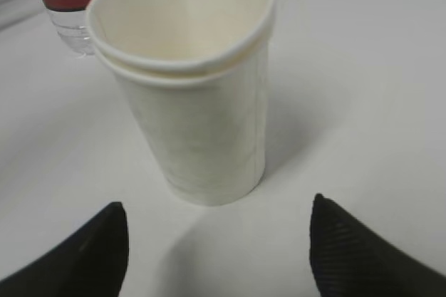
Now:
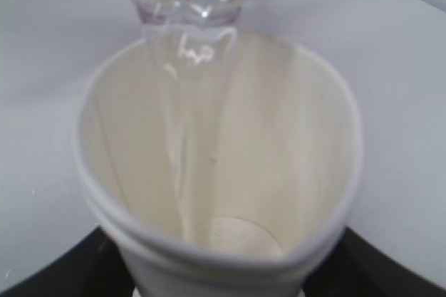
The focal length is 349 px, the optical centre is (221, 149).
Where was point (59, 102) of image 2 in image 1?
[50, 48]
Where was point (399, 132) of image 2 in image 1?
[310, 5]
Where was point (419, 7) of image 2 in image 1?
out of view
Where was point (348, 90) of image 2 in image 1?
out of view
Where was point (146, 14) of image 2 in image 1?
out of view
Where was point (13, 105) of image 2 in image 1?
[15, 57]
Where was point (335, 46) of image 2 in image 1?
out of view
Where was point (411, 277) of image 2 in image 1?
on the gripper
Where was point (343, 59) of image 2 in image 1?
out of view
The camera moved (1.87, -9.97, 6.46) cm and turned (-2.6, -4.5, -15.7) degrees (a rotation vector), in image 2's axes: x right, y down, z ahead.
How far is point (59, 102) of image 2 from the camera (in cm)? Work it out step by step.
Match in image 1: (50, 48)
Lens distortion: small
Without the rotation = (50, 48) rotated by (2.6, 4.5, 15.7) degrees = (115, -4)
Disparity in y = -4 - 102 = -106 px
Pixels from centre = -4 - 149 = -153 px
Depth = (focal length * move down - pixels from centre * move ahead) / disparity = (349 * (-9.97) - (-153) * 6.46) / (-106) = (-3479.53 - (-988.38)) / (-106) = -2491.15 / (-106) = 23.5 cm
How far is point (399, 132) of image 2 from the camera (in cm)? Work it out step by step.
Match in image 1: (310, 5)
Lens distortion: small
Without the rotation = (310, 5) rotated by (2.6, 4.5, 15.7) degrees = (381, 17)
Disparity in y = 17 - 132 = -115 px
Pixels from centre = 17 - 149 = -132 px
Depth = (focal length * move down - pixels from centre * move ahead) / disparity = (349 * (-9.97) - (-132) * 6.46) / (-115) = (-3479.53 - (-852.72)) / (-115) = -2626.81 / (-115) = 22.8 cm
